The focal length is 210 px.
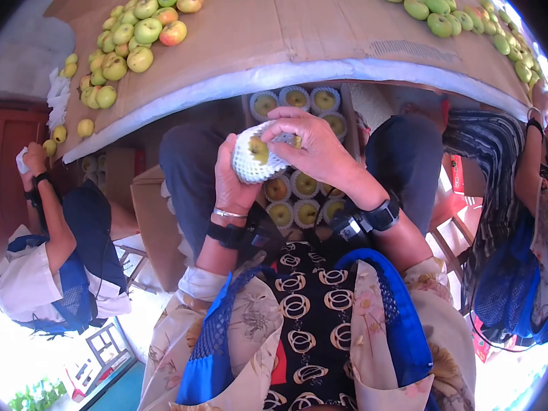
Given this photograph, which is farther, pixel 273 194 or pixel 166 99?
pixel 273 194

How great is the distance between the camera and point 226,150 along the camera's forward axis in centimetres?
27.5

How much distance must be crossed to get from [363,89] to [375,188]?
0.641 m

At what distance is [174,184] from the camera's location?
1.023 ft

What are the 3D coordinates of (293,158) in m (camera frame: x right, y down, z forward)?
(0.023, -0.056, 0.247)

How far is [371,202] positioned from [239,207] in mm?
179

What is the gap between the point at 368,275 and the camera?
230 millimetres

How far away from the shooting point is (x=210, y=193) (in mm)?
325

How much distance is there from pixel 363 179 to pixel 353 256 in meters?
0.099

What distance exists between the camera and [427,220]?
10.73 inches

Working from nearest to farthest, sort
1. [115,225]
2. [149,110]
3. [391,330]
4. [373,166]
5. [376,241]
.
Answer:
[391,330] < [376,241] < [373,166] < [149,110] < [115,225]

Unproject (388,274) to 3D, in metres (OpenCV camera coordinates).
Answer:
(0.124, 0.072, 0.193)

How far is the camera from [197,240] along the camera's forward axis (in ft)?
1.116

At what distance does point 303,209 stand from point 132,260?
954mm

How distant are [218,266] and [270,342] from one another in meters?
0.154

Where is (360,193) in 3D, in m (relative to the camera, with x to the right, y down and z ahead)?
(0.102, -0.014, 0.233)

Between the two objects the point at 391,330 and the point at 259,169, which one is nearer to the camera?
the point at 391,330

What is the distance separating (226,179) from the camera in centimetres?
28.3

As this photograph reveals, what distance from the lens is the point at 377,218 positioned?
0.240 metres

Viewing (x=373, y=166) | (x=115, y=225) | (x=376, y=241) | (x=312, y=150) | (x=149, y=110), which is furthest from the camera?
(x=115, y=225)

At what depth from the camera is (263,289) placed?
251 mm

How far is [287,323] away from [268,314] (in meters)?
0.027

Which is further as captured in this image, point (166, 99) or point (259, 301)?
point (166, 99)
